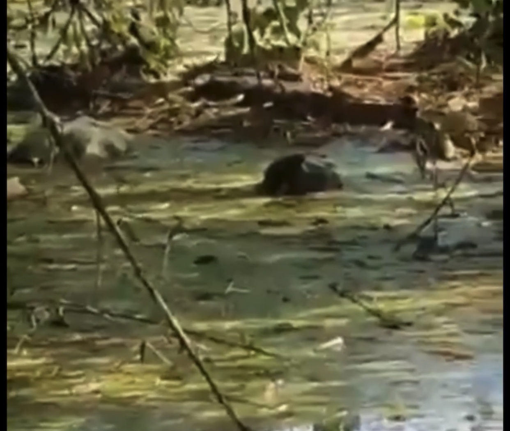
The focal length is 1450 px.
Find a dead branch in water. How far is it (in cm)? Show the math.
Location: (439, 205)
Opposite edges: (397, 251), (474, 152)
Size in the image = sqrt((474 - 397)^2 + (251 - 152)^2) = 125 px
Actual size: about 30.8 cm
Depth = focal length * actual size / size in the image = 1450 * 30.8 / 125 = 357.3 cm
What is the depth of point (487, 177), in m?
3.571
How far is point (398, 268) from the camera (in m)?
3.531
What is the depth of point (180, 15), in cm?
352.9
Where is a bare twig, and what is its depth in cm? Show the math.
Location: (137, 319)
Opposite edges: (9, 301), (284, 358)
Size in the image = sqrt((284 - 9)^2 + (358 - 301)^2) = 281 px
Actual size: about 67.6 cm
Depth = focal length * actual size / size in the image = 1450 * 67.6 / 281 = 348.8 cm
